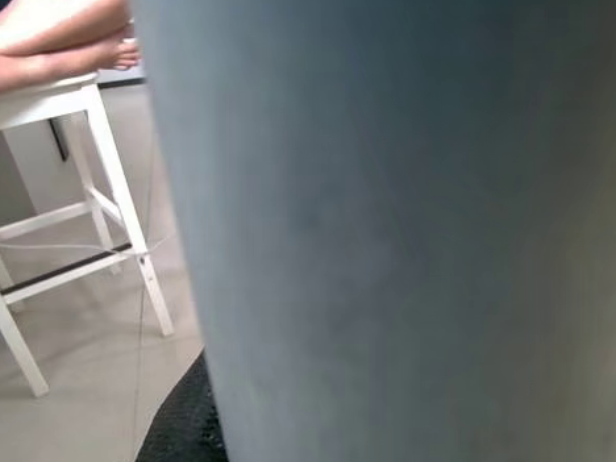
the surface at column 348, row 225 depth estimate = 49 mm
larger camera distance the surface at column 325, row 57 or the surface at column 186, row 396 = The surface at column 186, row 396
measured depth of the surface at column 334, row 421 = 58 mm
